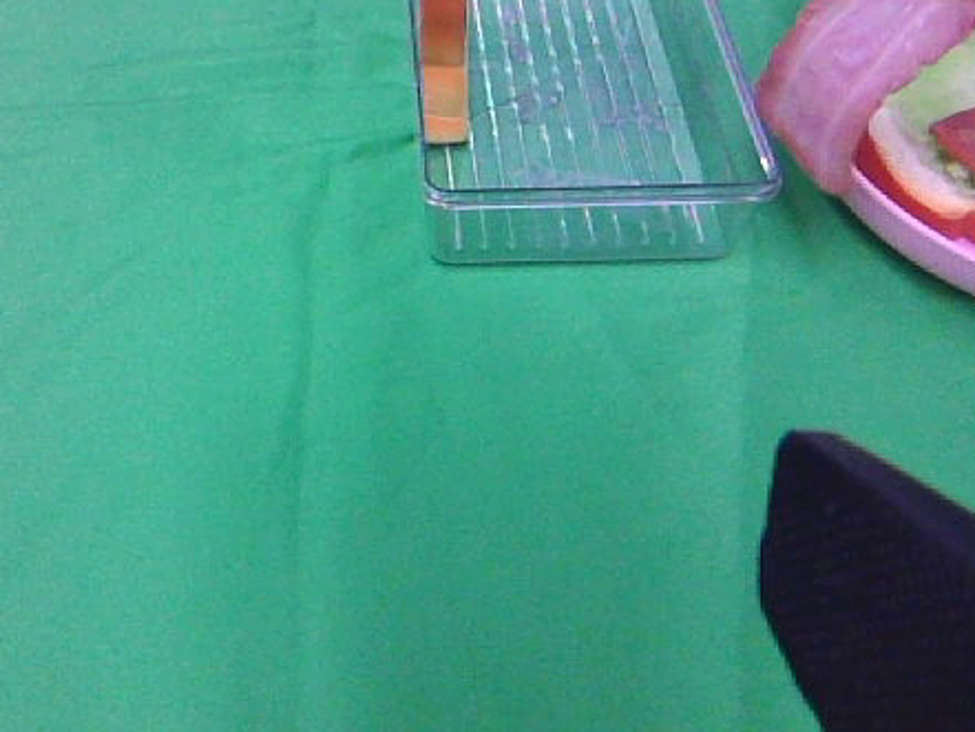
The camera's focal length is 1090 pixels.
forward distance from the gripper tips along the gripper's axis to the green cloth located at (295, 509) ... 0.221 meters
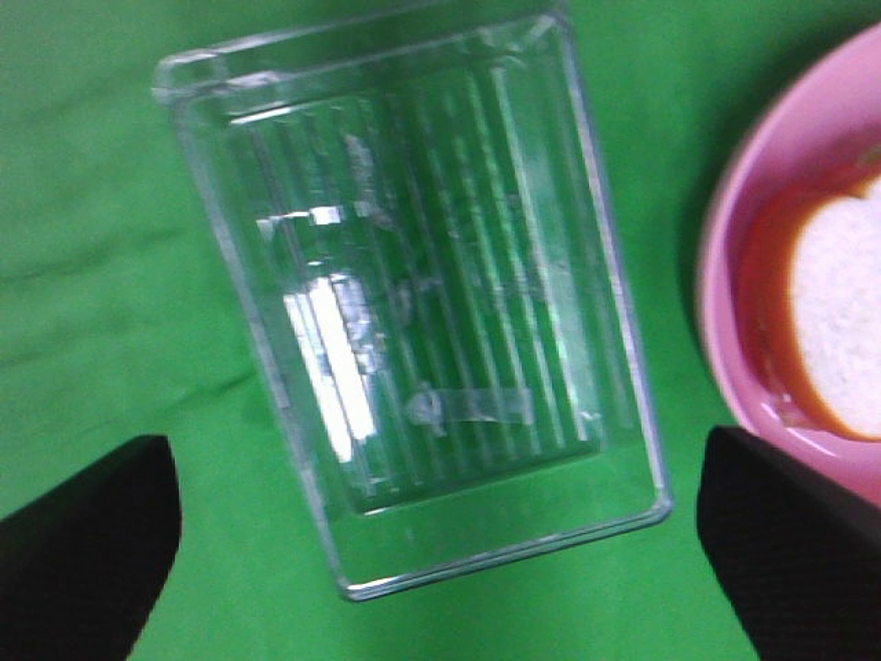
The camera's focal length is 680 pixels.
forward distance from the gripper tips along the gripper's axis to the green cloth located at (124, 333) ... 0.155 meters
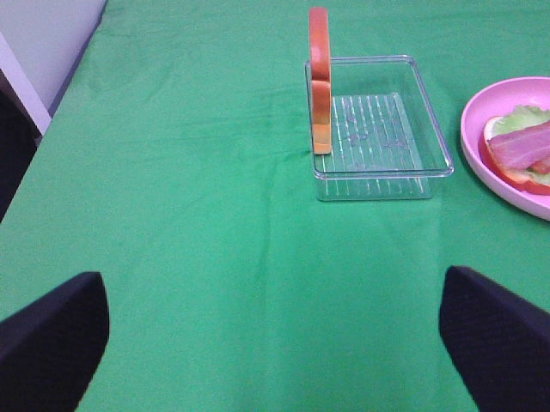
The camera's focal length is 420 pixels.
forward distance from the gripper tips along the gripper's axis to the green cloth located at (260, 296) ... 0.222 meters
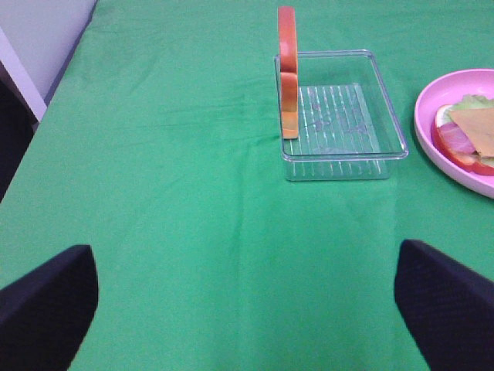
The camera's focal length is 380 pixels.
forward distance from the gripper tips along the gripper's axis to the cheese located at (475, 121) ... 0.333 meters
